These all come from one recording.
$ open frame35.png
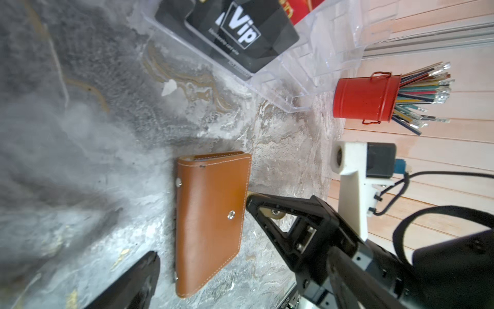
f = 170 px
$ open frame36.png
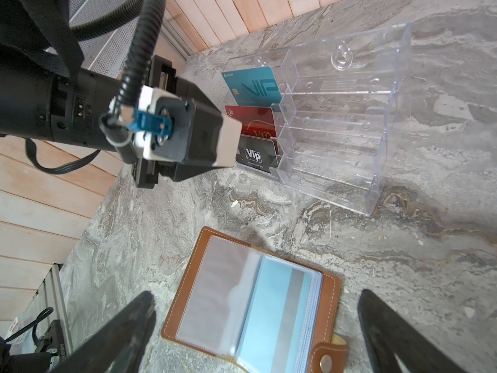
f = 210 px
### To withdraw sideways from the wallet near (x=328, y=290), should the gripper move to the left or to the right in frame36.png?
Left.

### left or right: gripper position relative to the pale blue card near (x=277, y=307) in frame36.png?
Left.

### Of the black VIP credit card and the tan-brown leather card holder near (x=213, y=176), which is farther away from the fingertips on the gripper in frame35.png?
The black VIP credit card.

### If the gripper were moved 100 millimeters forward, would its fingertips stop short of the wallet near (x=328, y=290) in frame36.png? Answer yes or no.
No.

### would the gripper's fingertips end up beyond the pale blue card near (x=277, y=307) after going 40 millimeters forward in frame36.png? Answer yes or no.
No.

